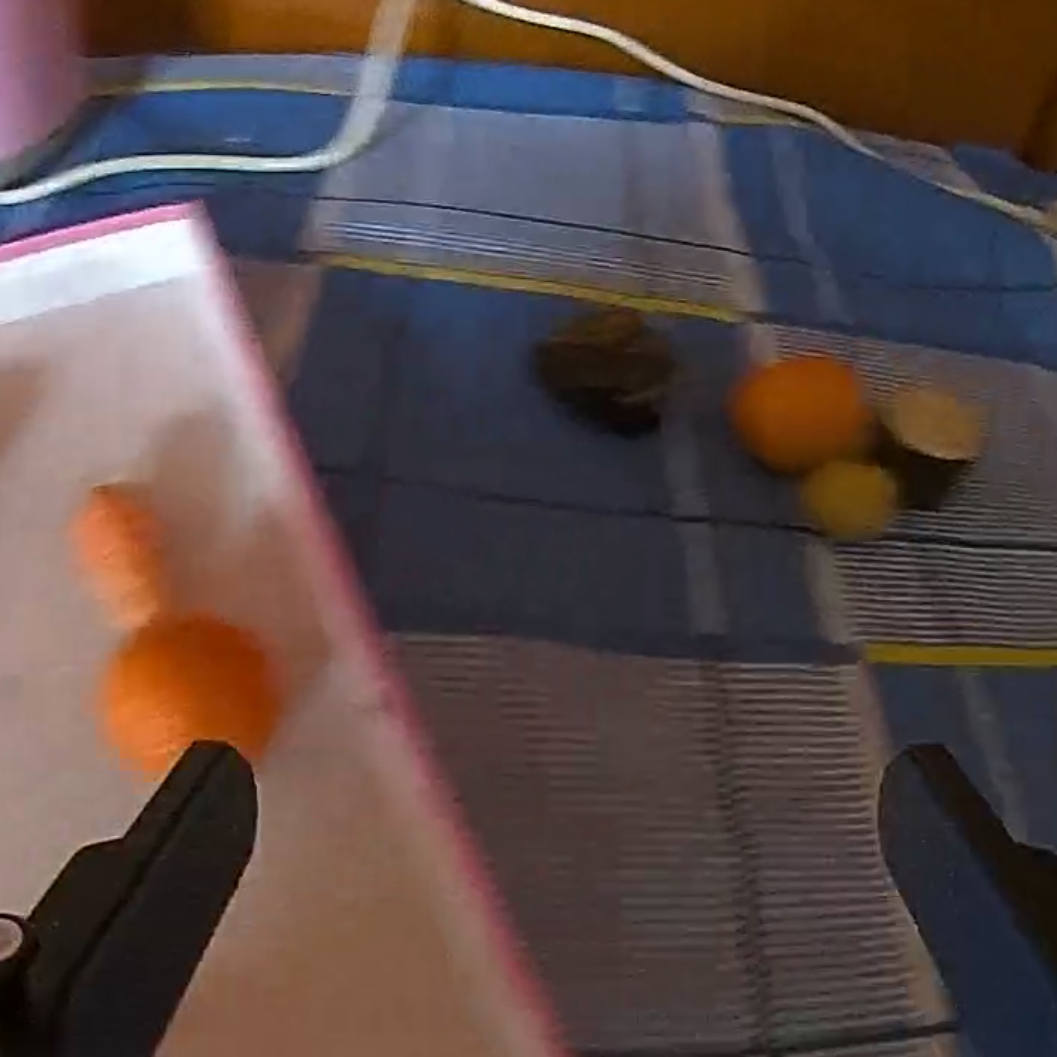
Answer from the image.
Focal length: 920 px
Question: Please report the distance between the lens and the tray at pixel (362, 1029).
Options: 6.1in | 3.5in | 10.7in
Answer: 6.1in

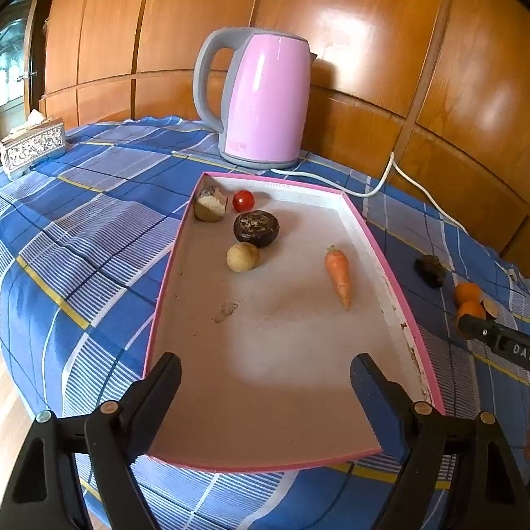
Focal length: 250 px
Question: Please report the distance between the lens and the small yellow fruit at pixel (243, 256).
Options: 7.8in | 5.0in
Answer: 7.8in

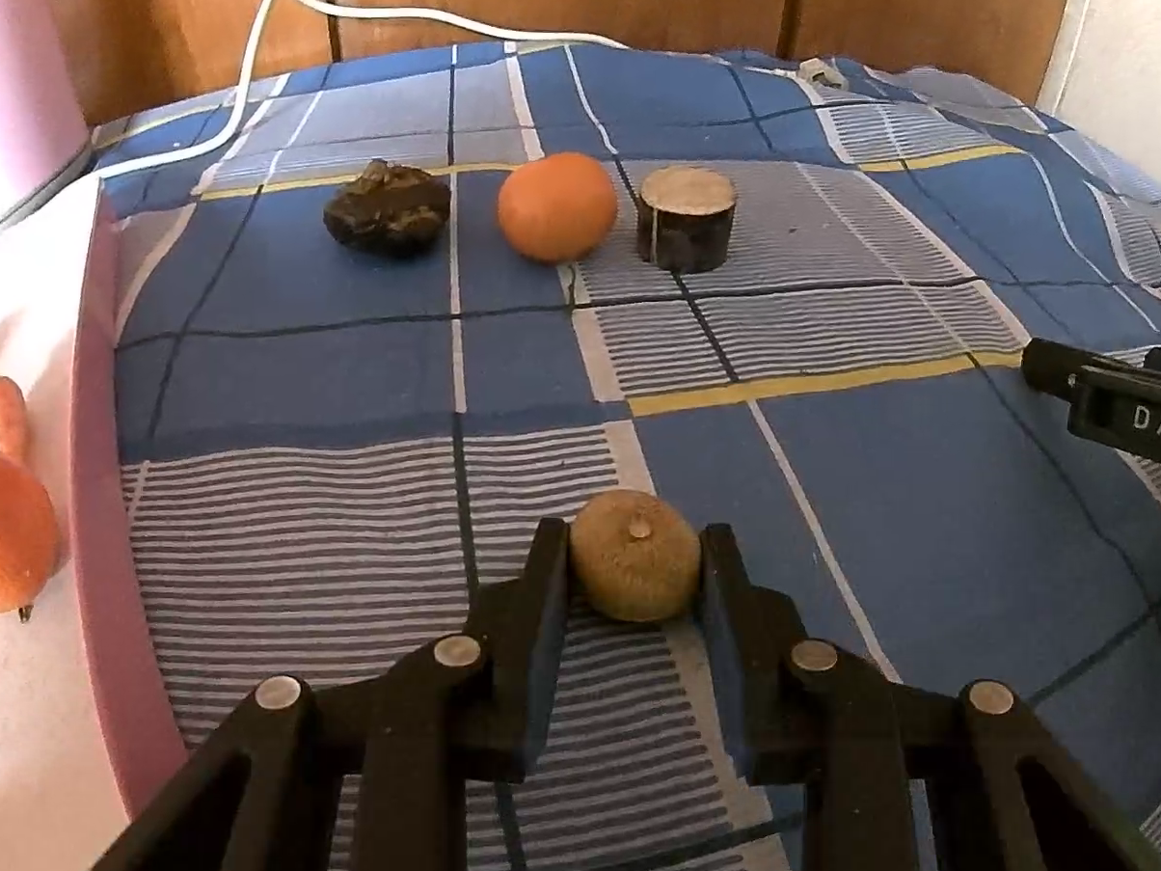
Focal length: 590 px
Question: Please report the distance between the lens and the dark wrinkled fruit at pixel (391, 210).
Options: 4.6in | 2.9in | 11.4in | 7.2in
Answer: 7.2in

